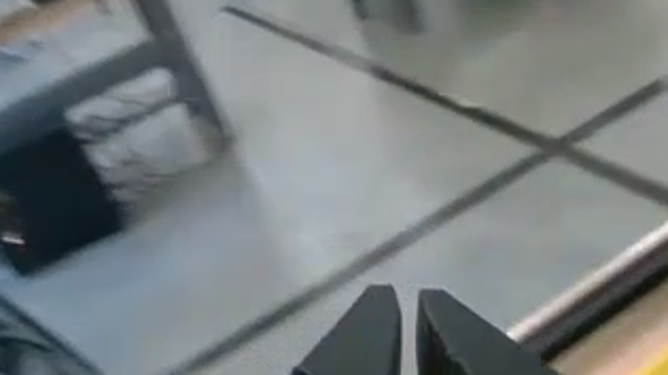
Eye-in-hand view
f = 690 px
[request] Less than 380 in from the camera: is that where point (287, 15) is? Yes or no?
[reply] Yes
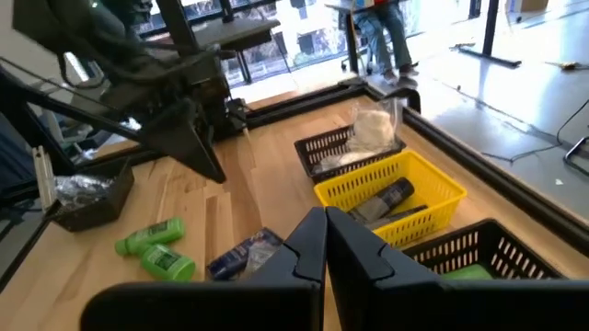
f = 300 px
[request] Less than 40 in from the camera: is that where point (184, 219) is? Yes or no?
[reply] Yes
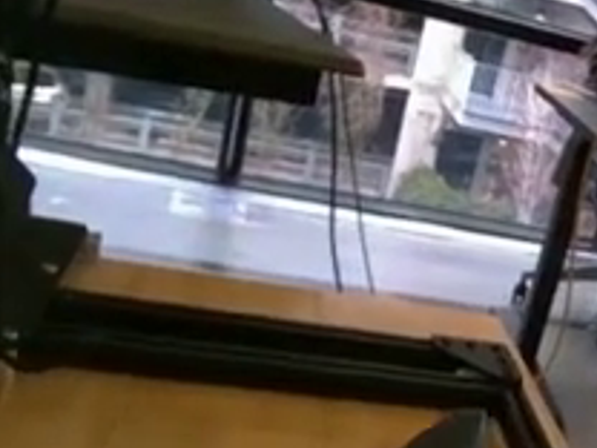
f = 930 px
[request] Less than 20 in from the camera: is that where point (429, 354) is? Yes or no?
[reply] No
